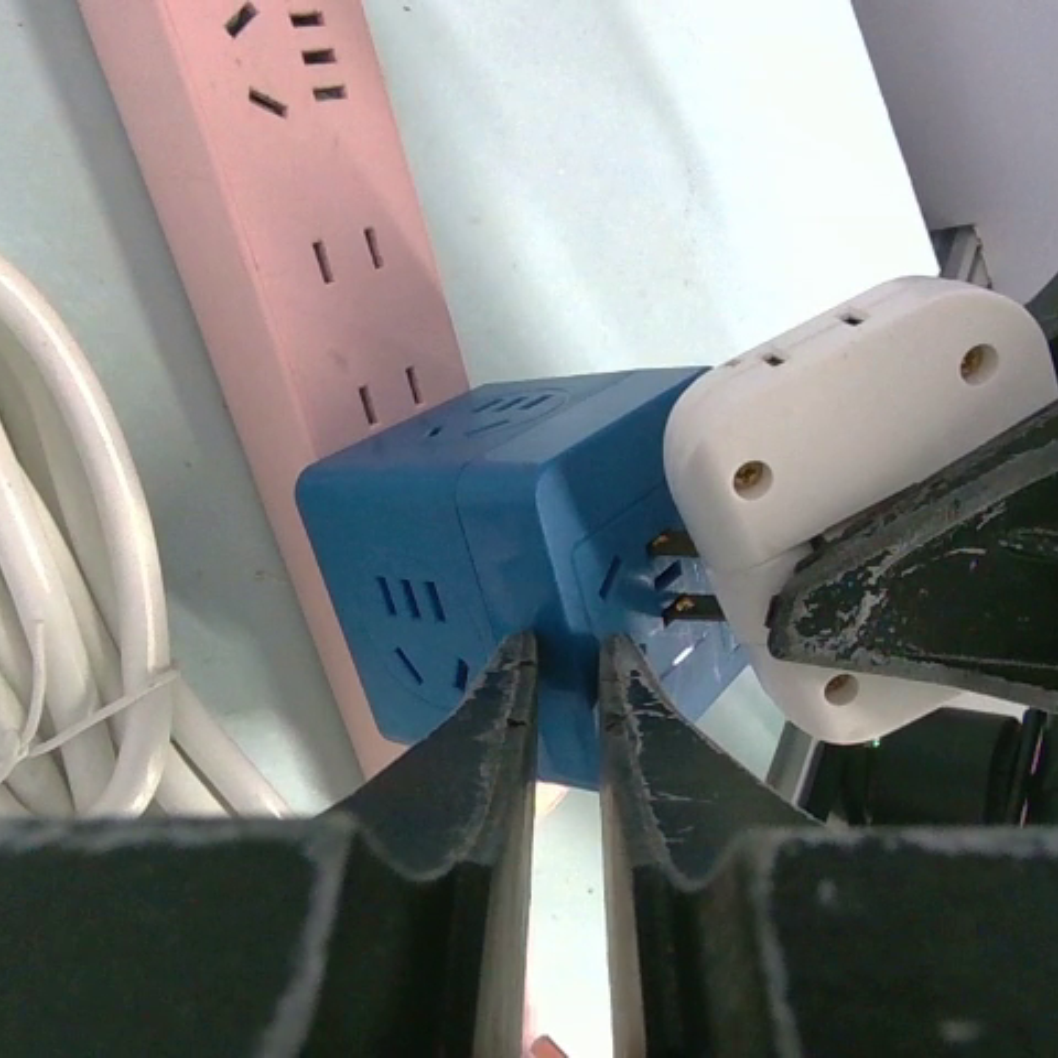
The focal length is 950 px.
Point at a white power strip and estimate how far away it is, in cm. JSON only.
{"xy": [849, 406], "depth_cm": 13.1}
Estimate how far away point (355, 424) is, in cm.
18.4
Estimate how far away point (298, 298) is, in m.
0.173
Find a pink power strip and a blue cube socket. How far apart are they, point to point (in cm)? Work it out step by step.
Pink power strip: at (245, 82), depth ≈ 16.3 cm
Blue cube socket: at (486, 516), depth ≈ 14.5 cm
Offset in the image plane ≈ 8.7 cm
Depth offset = 16.3 − 14.5 = 1.8 cm
Distance = √(offset in the image plane² + depth offset²) = √(8.7² + 1.8²) = 8.9 cm
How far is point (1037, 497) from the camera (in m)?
0.132
